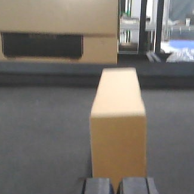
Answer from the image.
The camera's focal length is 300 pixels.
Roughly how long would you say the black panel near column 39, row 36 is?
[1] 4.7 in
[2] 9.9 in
[2]
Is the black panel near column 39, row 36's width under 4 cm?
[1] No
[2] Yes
[1]
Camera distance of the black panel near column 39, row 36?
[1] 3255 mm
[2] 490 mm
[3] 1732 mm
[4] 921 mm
[4]
